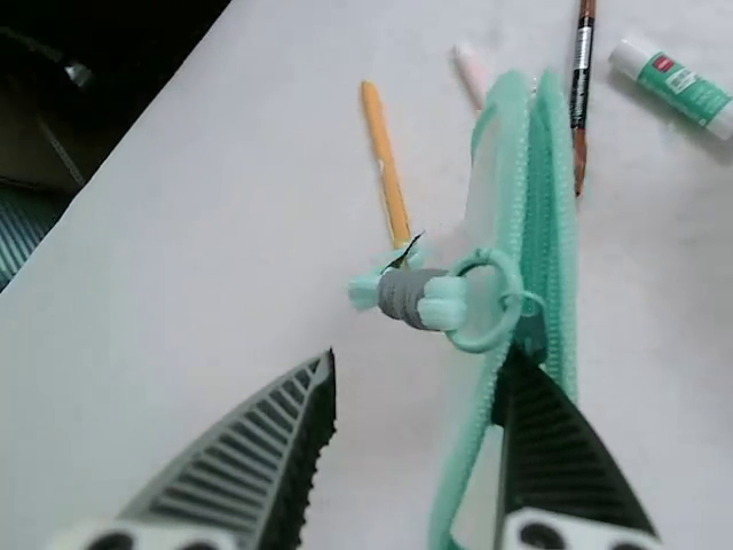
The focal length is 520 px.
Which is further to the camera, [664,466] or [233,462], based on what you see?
[664,466]

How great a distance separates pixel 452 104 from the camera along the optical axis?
1.014 feet

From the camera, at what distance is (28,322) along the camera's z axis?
0.411 metres

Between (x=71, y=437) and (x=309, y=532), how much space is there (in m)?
0.203

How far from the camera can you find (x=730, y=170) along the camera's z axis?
10.33 inches

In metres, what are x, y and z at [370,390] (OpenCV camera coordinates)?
(0.002, 0.069, 0.316)

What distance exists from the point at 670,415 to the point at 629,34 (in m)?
0.198

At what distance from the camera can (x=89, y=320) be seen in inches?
15.37

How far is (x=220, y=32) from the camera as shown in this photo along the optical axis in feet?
1.192

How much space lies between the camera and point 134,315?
37.7 centimetres

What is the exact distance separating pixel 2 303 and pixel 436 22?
1.298ft

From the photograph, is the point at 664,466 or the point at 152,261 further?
the point at 152,261

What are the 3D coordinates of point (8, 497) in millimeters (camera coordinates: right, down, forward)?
(-286, 176, 411)

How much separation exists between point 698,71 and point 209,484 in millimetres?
295

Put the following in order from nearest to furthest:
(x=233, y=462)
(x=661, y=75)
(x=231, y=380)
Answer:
1. (x=233, y=462)
2. (x=661, y=75)
3. (x=231, y=380)

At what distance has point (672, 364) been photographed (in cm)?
26.4

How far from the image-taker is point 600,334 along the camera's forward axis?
276mm

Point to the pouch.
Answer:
(529, 172)
